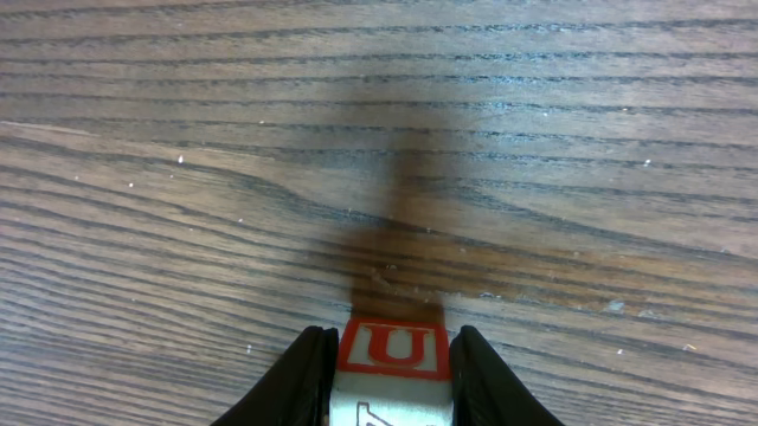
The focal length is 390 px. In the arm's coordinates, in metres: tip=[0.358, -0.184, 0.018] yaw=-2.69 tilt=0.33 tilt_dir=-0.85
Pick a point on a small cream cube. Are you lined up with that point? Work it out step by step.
Small cream cube: pixel (393, 347)
Where the gripper would land: (376, 349)
Gap right in the image ~ 0.004 m
Gap up in the image ~ 0.000 m
Image right, in the arm's axes = (cos(yaw), sin(yaw)) = (cos(-2.69), sin(-2.69)) = (-0.900, -0.436)
Image up, in the arm's axes = (-sin(yaw), cos(yaw)) = (0.436, -0.900)
Move = gap right * image right + gap up * image up = 0.004 * (-0.900, -0.436) + 0.000 * (0.436, -0.900) = (-0.004, -0.002) m
Target = tip + move = (0.358, -0.184) + (-0.004, -0.002) = (0.354, -0.186) m
Distance to move = sqrt((-0.004)**2 + (-0.002)**2) = 0.004 m
Lined up (within 0.02 m)? 0.004 < 0.02, so yes
